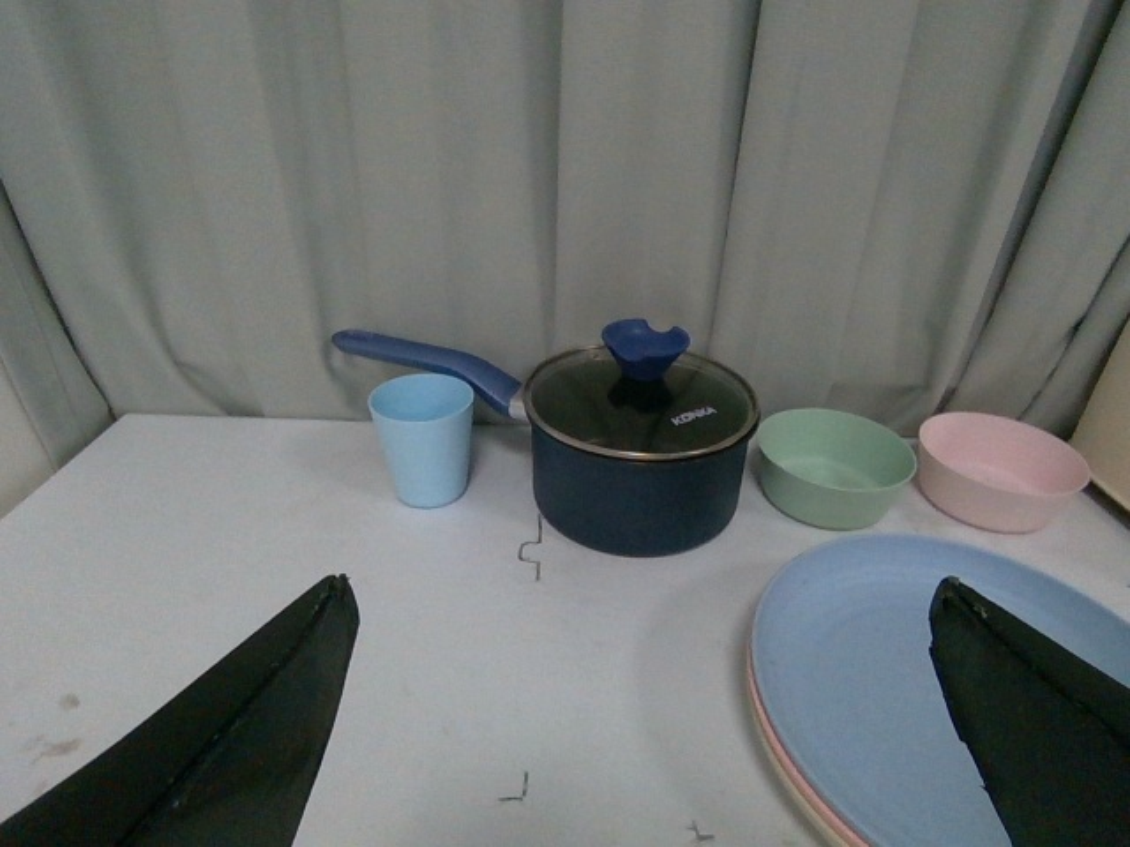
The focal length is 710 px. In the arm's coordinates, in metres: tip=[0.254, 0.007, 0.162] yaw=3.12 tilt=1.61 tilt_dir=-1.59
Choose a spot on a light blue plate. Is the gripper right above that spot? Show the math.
Light blue plate: pixel (850, 689)
Where the gripper would land: below the image
Gap right in the image ≈ 0.163 m
Gap up in the image ≈ 0.203 m
Image right, in the arm's axes = (cos(yaw), sin(yaw)) = (cos(3.12), sin(3.12)) = (-1.000, 0.022)
Image up, in the arm's axes = (-sin(yaw), cos(yaw)) = (-0.022, -1.000)
Move = gap right * image right + gap up * image up = 0.163 * (-1.000, 0.022) + 0.203 * (-0.022, -1.000) = (-0.167, -0.199) m
New position = tip + move = (0.254, 0.007) + (-0.167, -0.199) = (0.087, -0.192) m
Length of the move = sqrt((-0.167)^2 + (-0.199)^2) = 0.260 m
Lined up (within 0.02 m)? 0.260 >= 0.02, so no
